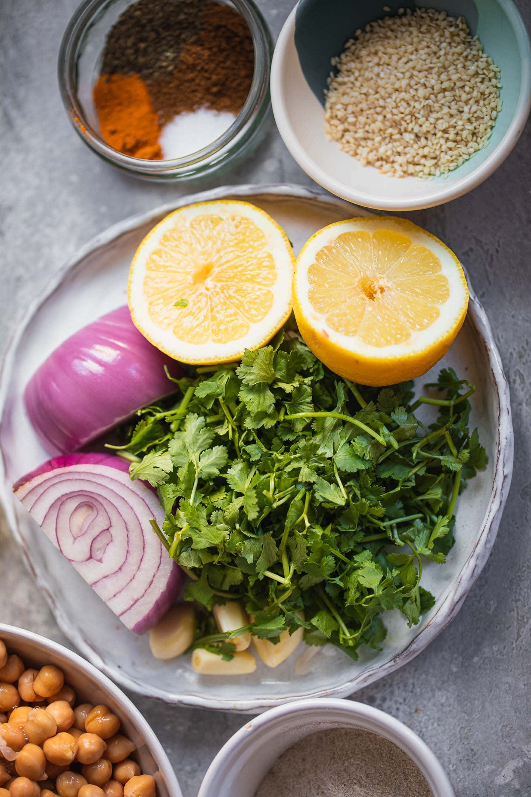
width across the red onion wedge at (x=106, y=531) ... 4.3 centimeters.
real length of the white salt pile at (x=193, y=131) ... 3.3 centimeters.
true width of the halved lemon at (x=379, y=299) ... 6.5 centimeters.
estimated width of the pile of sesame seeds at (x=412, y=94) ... 7.1 centimeters.
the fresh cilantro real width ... 13.0 centimeters.
